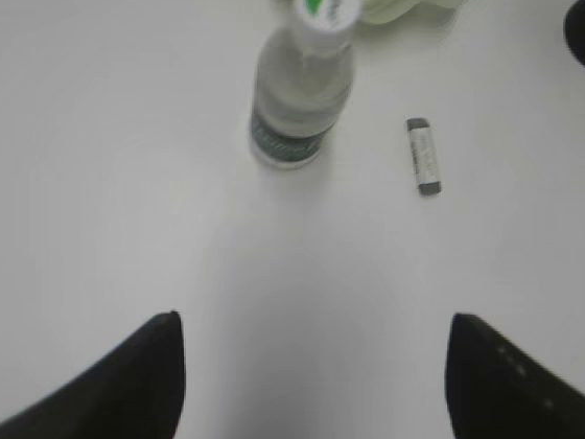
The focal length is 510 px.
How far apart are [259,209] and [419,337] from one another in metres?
0.154

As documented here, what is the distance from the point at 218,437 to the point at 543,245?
28.9 centimetres

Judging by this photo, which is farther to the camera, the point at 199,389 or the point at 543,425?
the point at 199,389

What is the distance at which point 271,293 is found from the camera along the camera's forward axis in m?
0.376

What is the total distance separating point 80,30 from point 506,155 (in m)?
0.348

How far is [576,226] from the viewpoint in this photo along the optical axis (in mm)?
422

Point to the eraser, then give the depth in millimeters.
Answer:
[422,156], 403 millimeters

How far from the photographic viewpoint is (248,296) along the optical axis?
37.3 centimetres

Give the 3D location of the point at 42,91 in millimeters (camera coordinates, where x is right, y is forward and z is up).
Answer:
(-181, 378, 93)

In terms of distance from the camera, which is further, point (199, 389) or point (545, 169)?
point (545, 169)

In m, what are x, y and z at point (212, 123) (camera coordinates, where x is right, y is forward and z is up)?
(-0.061, 0.392, 0.073)

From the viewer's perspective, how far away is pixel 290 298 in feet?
1.239

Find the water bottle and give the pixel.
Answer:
(301, 85)

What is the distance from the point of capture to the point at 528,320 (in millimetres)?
401

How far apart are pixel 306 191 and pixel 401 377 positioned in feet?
0.508

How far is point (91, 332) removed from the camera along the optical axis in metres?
0.354

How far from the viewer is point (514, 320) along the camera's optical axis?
0.399m

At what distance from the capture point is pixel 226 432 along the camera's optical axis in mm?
355

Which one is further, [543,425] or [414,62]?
[414,62]
